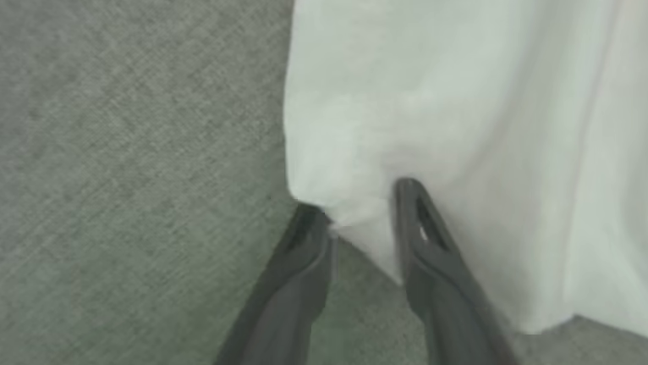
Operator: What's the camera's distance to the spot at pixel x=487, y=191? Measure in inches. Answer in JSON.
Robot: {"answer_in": 3.6}
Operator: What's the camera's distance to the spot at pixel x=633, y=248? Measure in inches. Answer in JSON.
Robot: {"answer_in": 3.7}
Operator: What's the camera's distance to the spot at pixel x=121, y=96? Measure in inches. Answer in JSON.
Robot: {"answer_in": 3.7}
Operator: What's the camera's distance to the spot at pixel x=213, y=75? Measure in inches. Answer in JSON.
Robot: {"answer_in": 3.6}
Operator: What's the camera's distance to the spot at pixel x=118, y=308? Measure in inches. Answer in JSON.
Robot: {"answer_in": 4.1}
